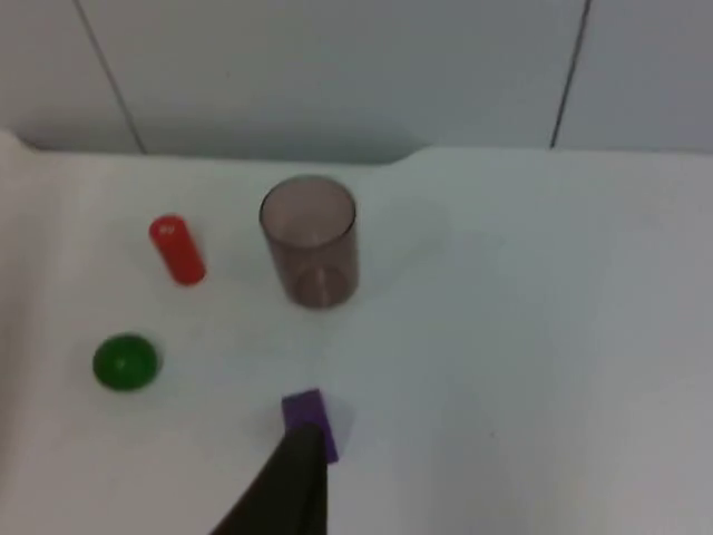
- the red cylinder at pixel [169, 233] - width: 2.6 centimeters
